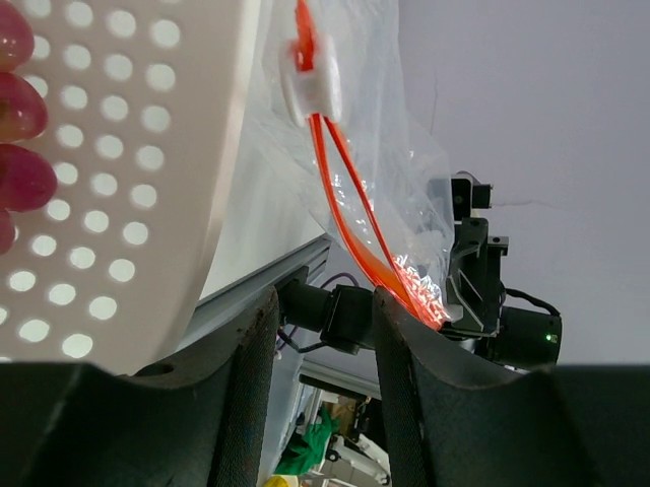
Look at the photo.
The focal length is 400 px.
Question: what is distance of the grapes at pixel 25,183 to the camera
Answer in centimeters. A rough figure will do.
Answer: That's 10 cm.

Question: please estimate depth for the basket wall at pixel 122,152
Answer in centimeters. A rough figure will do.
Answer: I'd say 12 cm.

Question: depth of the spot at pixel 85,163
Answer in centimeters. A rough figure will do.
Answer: The spot at pixel 85,163 sits about 12 cm away.

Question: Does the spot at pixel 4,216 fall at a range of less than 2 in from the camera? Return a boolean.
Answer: False

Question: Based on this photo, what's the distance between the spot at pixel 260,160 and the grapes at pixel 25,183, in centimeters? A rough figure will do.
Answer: Approximately 27 cm.

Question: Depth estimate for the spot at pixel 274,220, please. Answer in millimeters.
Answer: I'd estimate 455 mm.

